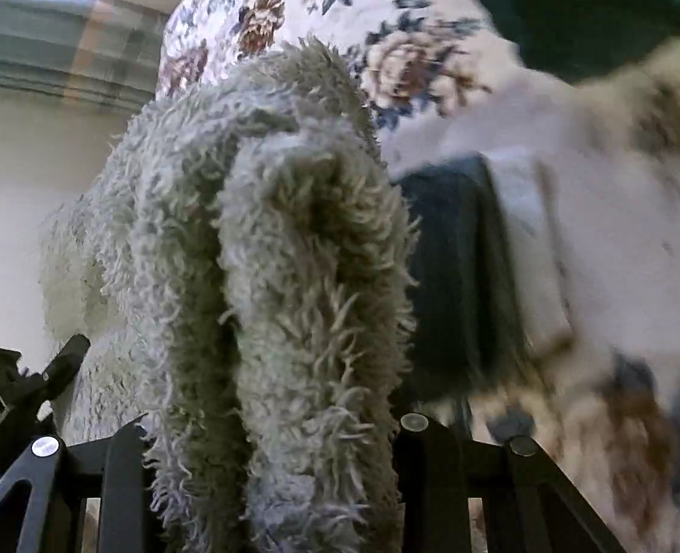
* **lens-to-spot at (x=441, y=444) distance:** 7.2 centimetres.
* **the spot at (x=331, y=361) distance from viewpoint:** 5.8 centimetres.
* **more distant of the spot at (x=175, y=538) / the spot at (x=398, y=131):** The spot at (x=398, y=131).
